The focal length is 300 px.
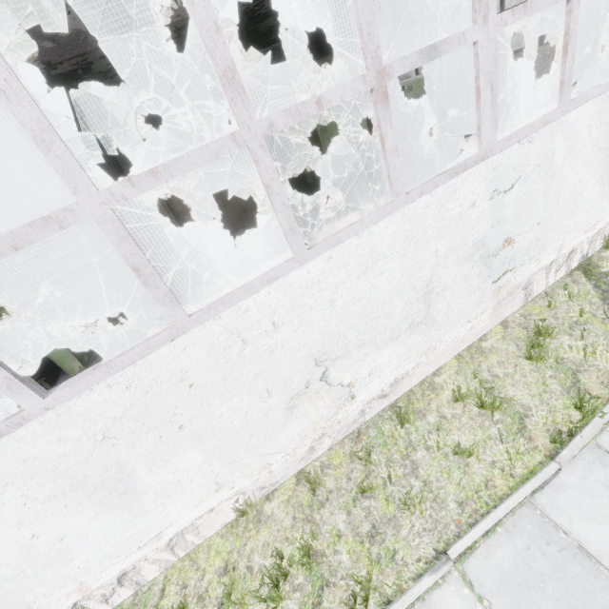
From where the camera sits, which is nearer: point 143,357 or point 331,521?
point 143,357

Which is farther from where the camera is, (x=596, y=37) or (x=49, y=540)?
(x=596, y=37)

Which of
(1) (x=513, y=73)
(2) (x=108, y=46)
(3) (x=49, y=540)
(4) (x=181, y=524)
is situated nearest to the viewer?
(3) (x=49, y=540)

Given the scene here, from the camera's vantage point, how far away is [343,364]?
3852mm

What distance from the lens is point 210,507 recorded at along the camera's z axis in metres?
3.78

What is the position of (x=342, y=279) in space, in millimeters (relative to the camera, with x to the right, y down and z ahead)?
(412, -276, 3338)

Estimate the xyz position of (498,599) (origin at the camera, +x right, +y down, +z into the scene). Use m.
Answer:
(1.71, 2.60, 2.69)

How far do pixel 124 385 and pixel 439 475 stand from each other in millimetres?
3570

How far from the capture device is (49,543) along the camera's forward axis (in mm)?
3008

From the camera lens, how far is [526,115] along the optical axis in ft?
36.4

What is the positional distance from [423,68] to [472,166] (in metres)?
25.0

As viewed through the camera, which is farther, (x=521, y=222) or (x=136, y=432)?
(x=521, y=222)

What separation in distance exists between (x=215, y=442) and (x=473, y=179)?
4.28 metres

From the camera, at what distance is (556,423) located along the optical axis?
11.8 ft

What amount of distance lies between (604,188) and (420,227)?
3.89 meters

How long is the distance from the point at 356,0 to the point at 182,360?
11.1ft

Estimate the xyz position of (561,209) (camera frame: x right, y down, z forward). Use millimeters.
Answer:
(3913, -1439, 4629)

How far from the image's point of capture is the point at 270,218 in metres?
9.46

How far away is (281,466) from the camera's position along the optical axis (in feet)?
13.3

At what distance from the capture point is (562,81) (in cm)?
373

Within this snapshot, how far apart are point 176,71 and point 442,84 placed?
466 inches

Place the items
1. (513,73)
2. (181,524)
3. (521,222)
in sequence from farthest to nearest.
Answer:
(513,73) → (521,222) → (181,524)

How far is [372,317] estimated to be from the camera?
375cm
